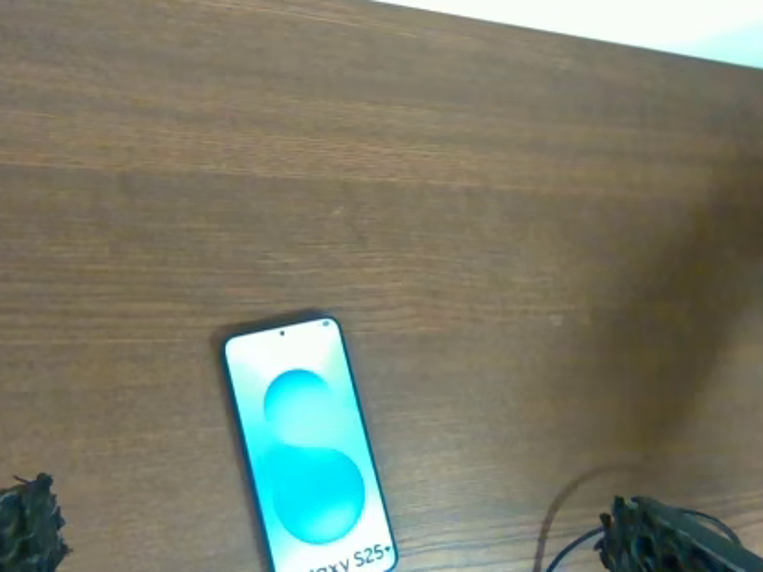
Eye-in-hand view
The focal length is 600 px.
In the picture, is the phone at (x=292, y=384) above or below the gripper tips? above
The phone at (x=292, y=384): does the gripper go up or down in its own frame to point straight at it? down
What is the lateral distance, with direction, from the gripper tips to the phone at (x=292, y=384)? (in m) 0.030 m left
